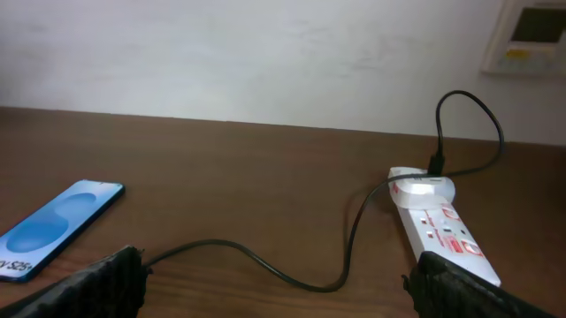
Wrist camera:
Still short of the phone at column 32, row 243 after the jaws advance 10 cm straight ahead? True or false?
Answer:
true
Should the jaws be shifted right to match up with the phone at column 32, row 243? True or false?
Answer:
false
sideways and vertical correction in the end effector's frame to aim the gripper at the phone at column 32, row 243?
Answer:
left: 26.3 cm / down: 13.6 cm
